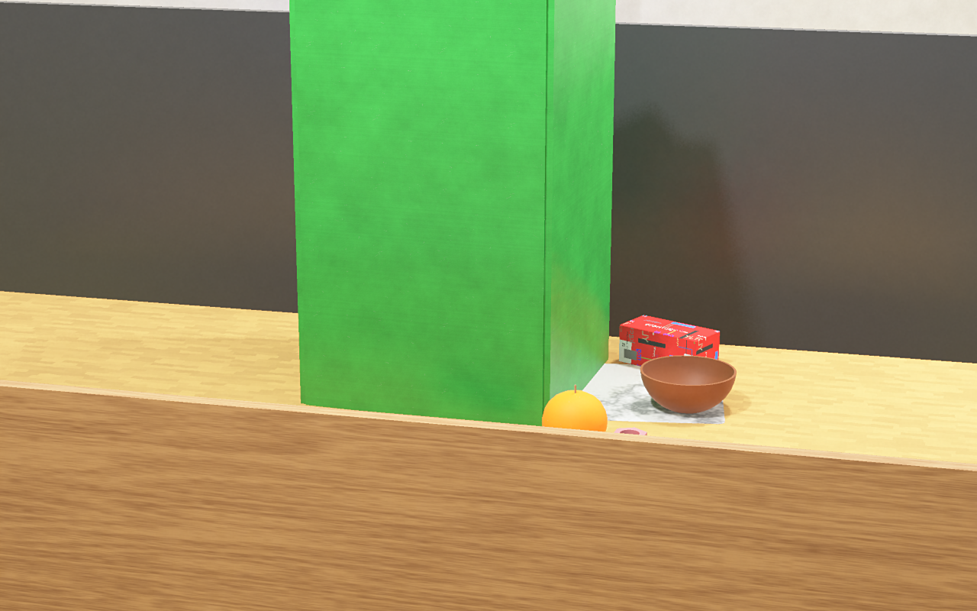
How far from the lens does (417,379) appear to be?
7.882ft

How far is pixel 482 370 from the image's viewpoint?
7.780 ft

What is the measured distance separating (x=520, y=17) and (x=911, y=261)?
3.044ft

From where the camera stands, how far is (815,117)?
2.844 metres

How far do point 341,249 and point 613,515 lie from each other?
0.600 meters

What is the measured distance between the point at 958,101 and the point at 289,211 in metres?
1.090

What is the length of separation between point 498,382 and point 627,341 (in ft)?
1.041

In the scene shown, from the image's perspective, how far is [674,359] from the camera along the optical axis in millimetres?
2501

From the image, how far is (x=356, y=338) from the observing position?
2.413m

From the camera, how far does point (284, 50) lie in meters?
3.022

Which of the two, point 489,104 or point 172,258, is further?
point 172,258

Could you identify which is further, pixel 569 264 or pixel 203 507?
pixel 569 264

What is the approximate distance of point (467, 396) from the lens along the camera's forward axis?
238.7 centimetres

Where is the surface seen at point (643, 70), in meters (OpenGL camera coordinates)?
(0.240, 0.364, -2.889)

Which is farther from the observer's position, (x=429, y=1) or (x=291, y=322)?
(x=291, y=322)

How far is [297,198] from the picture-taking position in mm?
2389

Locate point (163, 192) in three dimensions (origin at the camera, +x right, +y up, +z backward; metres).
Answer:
(-0.549, 0.190, -3.144)
